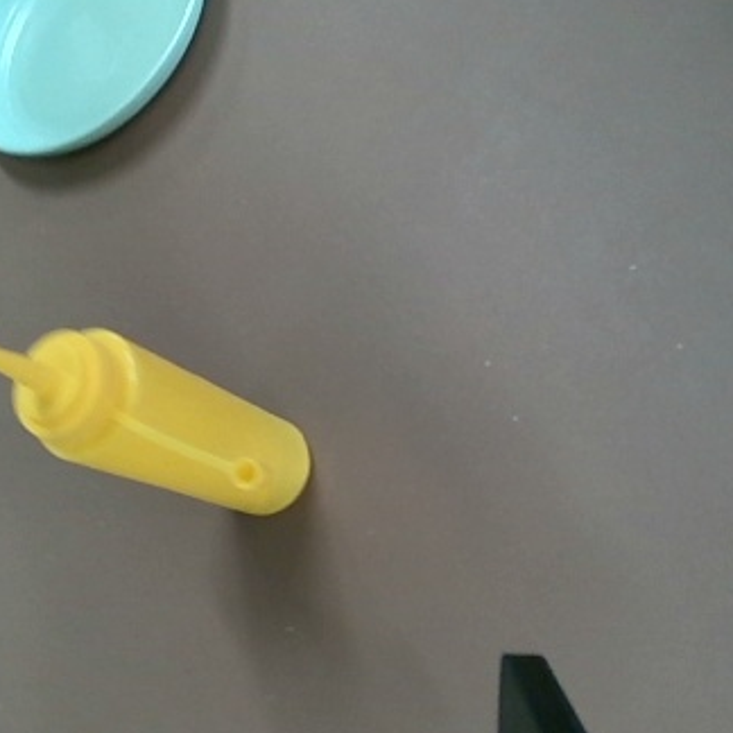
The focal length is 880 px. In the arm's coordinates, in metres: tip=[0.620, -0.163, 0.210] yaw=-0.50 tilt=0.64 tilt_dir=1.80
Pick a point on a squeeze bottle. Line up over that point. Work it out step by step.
Squeeze bottle: pixel (164, 421)
Where the gripper would land: (519, 665)
Error right in the picture ≈ -0.092 m
Error up in the picture ≈ 0.084 m
Picture right, in the arm's axes = (cos(yaw), sin(yaw)) = (cos(-0.50), sin(-0.50)) = (0.878, -0.479)
Picture up, in the arm's axes = (-sin(yaw), cos(yaw)) = (0.479, 0.878)
Move = error right · picture right + error up · picture up = -0.092 · (0.878, -0.479) + 0.084 · (0.479, 0.878) = (-0.041, 0.118) m
Target = tip + move = (0.620, -0.163) + (-0.041, 0.118) = (0.579, -0.045) m
Distance to move = √((-0.041)² + 0.118²) = 0.125 m
Lined up already (within 0.02 m)? 0.125 ≥ 0.02, so no
